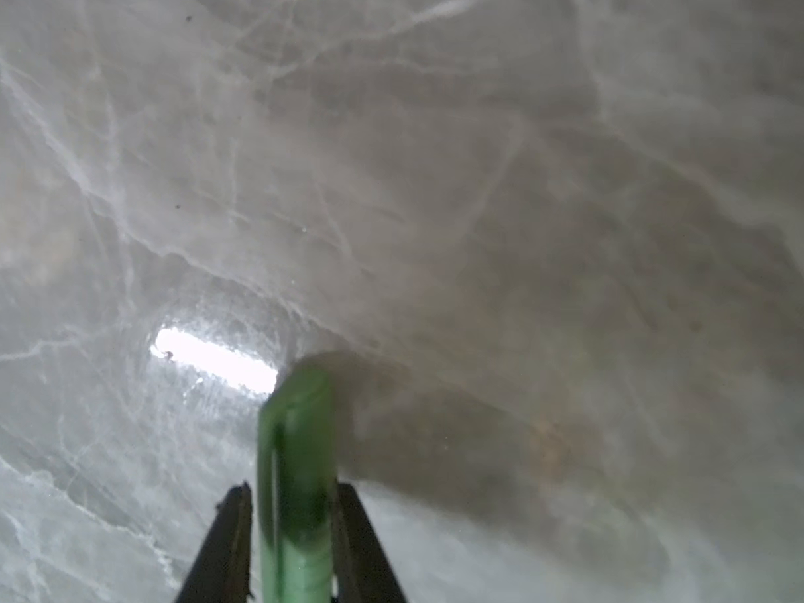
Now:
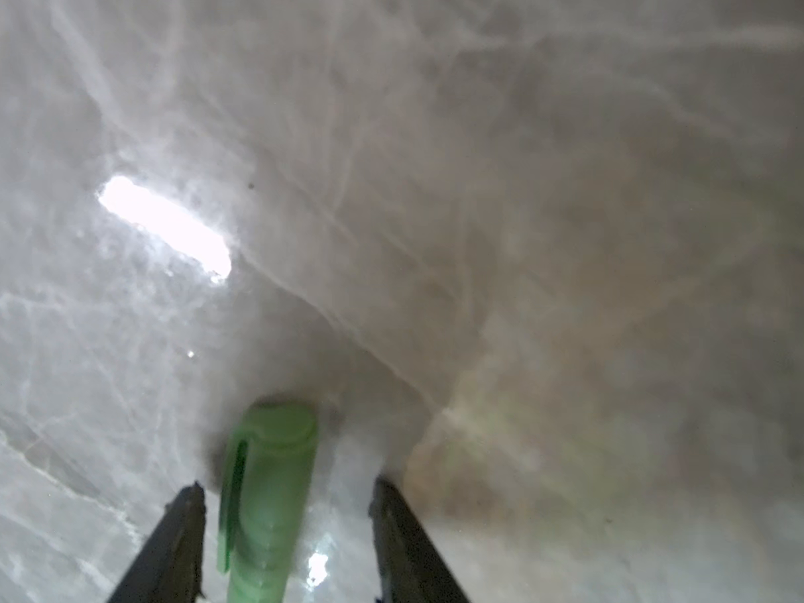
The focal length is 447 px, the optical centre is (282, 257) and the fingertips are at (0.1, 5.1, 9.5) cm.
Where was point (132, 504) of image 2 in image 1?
[156, 525]
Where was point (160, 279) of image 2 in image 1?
[136, 295]
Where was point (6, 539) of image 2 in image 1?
[63, 598]
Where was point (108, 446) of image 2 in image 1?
[127, 465]
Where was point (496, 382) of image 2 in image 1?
[396, 309]
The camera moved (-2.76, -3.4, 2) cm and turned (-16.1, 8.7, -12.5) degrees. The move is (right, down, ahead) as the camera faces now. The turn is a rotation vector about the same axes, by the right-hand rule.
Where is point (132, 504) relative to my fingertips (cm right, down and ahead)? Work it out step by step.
Same point in image 1: (156, 525)
Lens distortion: small
With the camera's turn undone = (156, 525) rotated by (16.1, -8.7, 12.5) degrees = (57, 349)
Parallax in y = 349 - 504 = -155 px
Pixels from centre = 349 - 257 = 92 px
Depth = (focal length × move down - pixels from centre × move ahead) / parallax = (447 × (-3.4) - 92 × 2) / (-155) = (-1519.8 - 184) / (-155) = -1703.8 / (-155) = 11.0 cm
Right of the camera ≈ -3.7 cm
Down from the camera ≈ 5.7 cm
From the fingertips = (right, down, depth) - fingertips = (-3.7, 5.7, 11.0) - (0.1, 5.1, 9.5) = (-3.8, 0.6, 1.5) cm
Would the fingertips close on that exact spot? maybe
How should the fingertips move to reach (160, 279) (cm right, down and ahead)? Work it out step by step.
Same point in image 1: (136, 295)
Lens distortion: small
With the camera's turn undone = (136, 295) rotated by (16.1, -8.7, 12.5) degrees = (60, 123)
Parallax in y = 123 - 279 = -156 px
Pixels from centre = 123 - 257 = -134 px
Depth = (focal length × move down - pixels from centre × move ahead) / parallax = (447 × (-3.4) - (-134) × 2) / (-156) = (-1519.8 - (-268)) / (-156) = -1251.8 / (-156) = 8.0 cm
Right of the camera = (x - centre x) × depth / focal length = (160 - 282) × 8.0 / 447 = -2.2 cm
Down from the camera = (y - centre y) × depth / focal length = (279 - 257) × 8.0 / 447 = 0.4 cm
From the fingertips = (right, down, depth) - fingertips = (-2.2, 0.4, 8.0) - (0.1, 5.1, 9.5) = (-2.3, -4.7, -1.5) cm
Would the fingertips close on that exact spot? no
